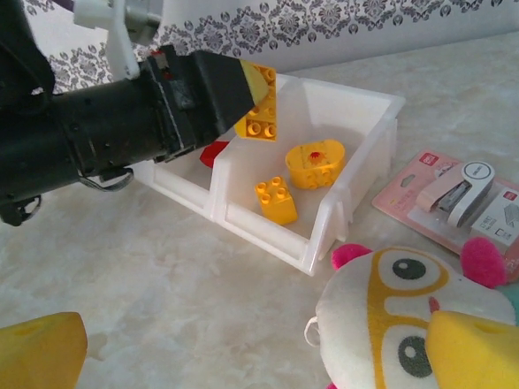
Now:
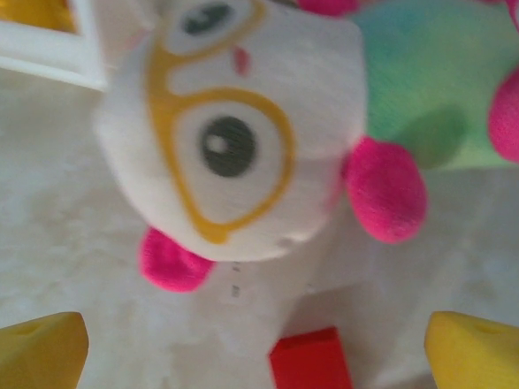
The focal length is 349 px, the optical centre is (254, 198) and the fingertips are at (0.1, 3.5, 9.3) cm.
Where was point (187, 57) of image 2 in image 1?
[397, 291]
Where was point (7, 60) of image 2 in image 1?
[249, 235]
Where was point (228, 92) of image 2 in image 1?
[423, 323]
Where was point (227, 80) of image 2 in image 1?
[423, 315]
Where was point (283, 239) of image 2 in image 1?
out of view
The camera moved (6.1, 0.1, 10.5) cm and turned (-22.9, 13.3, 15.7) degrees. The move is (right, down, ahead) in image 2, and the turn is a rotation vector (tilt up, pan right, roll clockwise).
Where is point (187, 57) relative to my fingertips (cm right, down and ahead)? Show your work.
Same point in image 1: (397, 291)
Lens distortion: small
Without the rotation = (397, 291) rotated by (22.9, -13.3, -15.7) degrees = (308, 120)
Shift in x = 308 - 187 = 121 px
Pixels from centre = 308 - 254 = 54 px
Depth = (focal length * move right - pixels from centre * move ahead) / shift = (349 * 6.1 - 54 * 10.5) / 121 = (2128.9 - 567) / 121 = 1561.9 / 121 = 12.9 cm
Right of the camera = (x - centre x) * depth / focal length = (187 - 254) * 12.9 / 349 = -2.5 cm
Down from the camera = (y - centre y) * depth / focal length = (57 - 198) * 12.9 / 349 = -5.2 cm
From the fingertips = (right, down, depth) - fingertips = (-2.5, -5.2, 12.9) - (0.1, 3.5, 9.3) = (-2.6, -8.7, 3.6) cm
Between the fingers? no
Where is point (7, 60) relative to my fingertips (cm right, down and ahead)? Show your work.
Same point in image 1: (249, 235)
Lens distortion: small
Without the rotation = (249, 235) rotated by (22.9, -13.3, -15.7) degrees = (155, 104)
Shift in x = 155 - 7 = 148 px
Pixels from centre = 155 - 254 = -99 px
Depth = (focal length * move right - pixels from centre * move ahead) / shift = (349 * 6.1 - (-99) * 10.5) / 148 = (2128.9 - (-1039.5)) / 148 = 3168.4 / 148 = 21.4 cm
Right of the camera ~ -15.4 cm
Down from the camera ~ -8.6 cm
From the fingertips = (right, down, depth) - fingertips = (-15.4, -8.6, 21.4) - (0.1, 3.5, 9.3) = (-15.5, -12.1, 12.1) cm
Between the fingers? no
